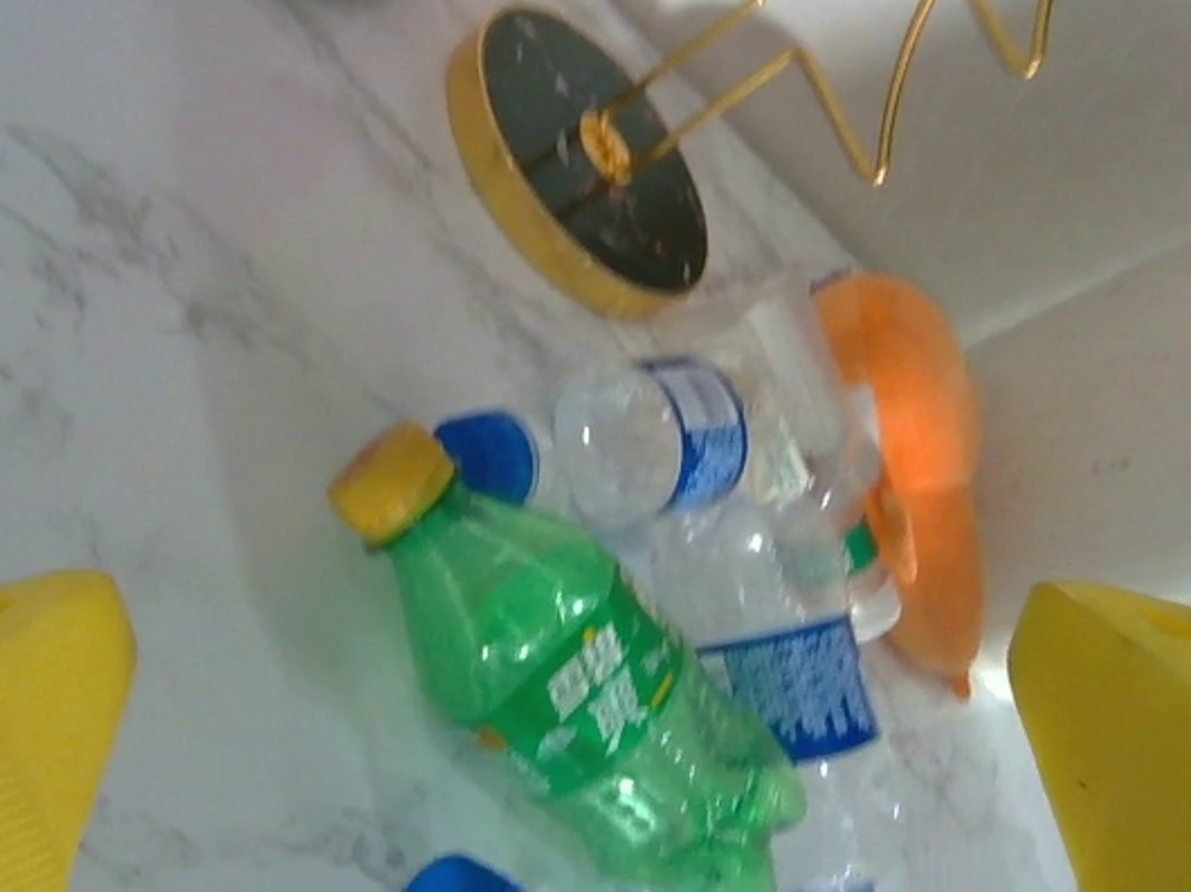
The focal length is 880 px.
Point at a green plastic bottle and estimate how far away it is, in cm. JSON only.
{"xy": [542, 654], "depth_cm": 21.0}
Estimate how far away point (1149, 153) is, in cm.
59.1
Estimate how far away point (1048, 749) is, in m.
0.09
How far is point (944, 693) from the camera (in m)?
0.48
